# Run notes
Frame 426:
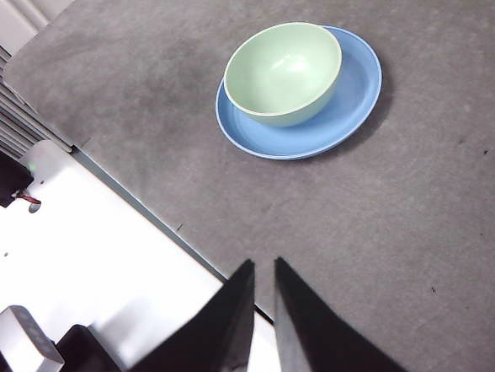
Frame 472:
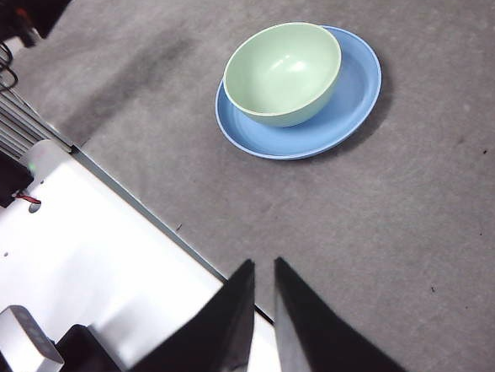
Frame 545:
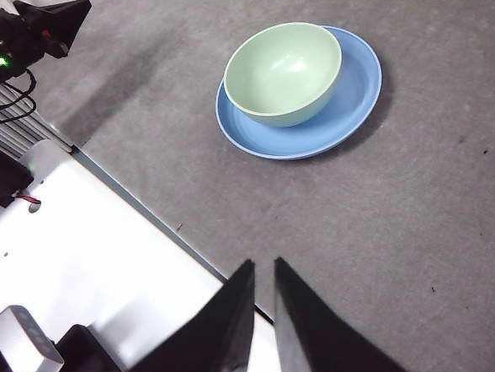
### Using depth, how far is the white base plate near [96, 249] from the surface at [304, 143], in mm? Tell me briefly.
About 274 millimeters apart.

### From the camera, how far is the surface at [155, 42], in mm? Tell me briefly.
The depth is 610 millimeters.

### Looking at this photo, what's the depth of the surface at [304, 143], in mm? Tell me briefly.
It's 427 millimeters away.

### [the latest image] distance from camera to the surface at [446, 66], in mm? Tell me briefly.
The camera is 421 millimeters from the surface at [446, 66].

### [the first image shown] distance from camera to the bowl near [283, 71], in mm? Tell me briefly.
Looks like 475 millimeters.

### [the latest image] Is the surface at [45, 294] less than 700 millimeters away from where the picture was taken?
Yes

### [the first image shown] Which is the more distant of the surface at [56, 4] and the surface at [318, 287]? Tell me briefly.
Farther: the surface at [56, 4]

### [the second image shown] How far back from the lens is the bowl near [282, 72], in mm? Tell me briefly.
Maybe 475 millimeters.

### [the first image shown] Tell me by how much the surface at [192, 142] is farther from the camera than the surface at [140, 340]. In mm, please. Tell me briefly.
100 millimeters, approximately.

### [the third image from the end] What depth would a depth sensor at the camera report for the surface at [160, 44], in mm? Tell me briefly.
604 millimeters.

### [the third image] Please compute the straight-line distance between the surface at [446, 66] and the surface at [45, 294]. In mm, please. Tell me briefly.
Close to 528 millimeters.

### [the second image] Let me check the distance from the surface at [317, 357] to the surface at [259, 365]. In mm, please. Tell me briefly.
approx 303 millimeters

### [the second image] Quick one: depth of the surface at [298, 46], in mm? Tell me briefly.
It's about 456 millimeters away.

